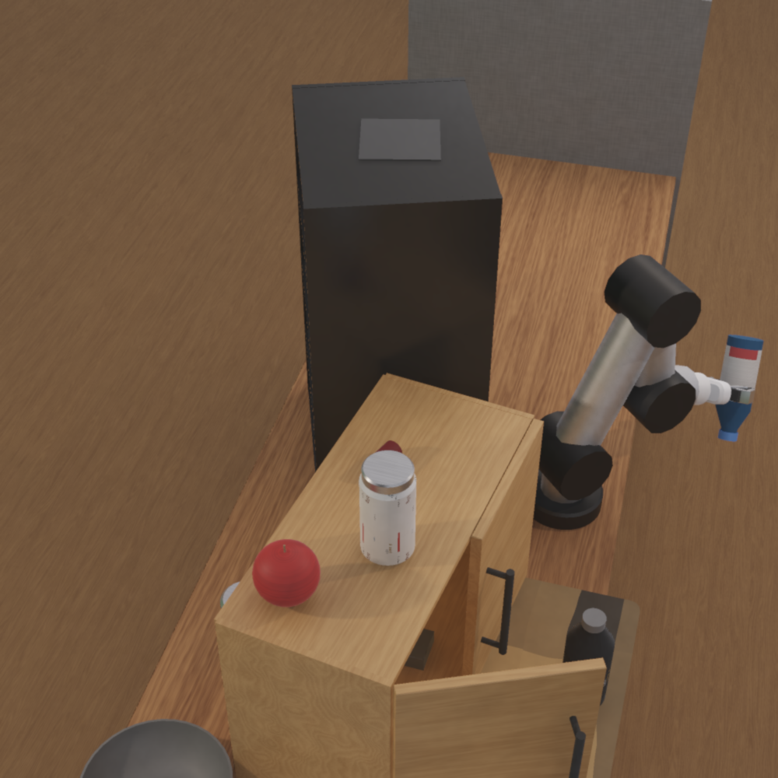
Question: How wide is the jar at pixel [387, 507] from the gripper's point of view? [metres]
Answer: about 0.06 meters

Question: How much distance lies between the bottle at pixel [737, 375] and the tile at pixel [400, 140], point to point? [metres]
Answer: about 0.68 meters

Question: depth of the bottle at pixel [737, 375]
[metres]
Answer: about 1.98 meters

